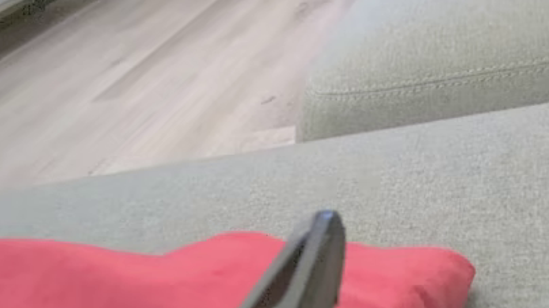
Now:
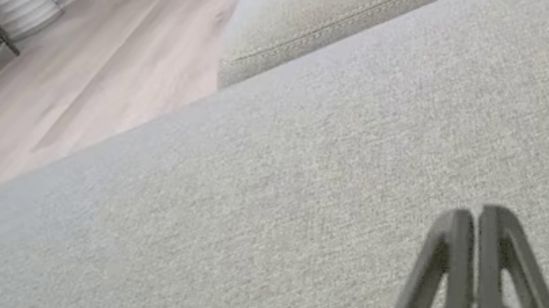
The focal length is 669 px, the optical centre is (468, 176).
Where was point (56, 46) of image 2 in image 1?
out of view
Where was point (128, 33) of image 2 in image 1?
[211, 1]
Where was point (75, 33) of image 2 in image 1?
out of view
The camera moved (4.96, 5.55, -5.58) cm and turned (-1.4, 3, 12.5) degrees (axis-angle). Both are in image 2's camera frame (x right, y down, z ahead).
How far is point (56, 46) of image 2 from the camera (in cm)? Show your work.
Match in image 1: out of view, so can't triangulate
Depth ≈ 257.8 cm
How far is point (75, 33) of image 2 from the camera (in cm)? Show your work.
Match in image 1: out of view, so can't triangulate
Depth ≈ 264.7 cm
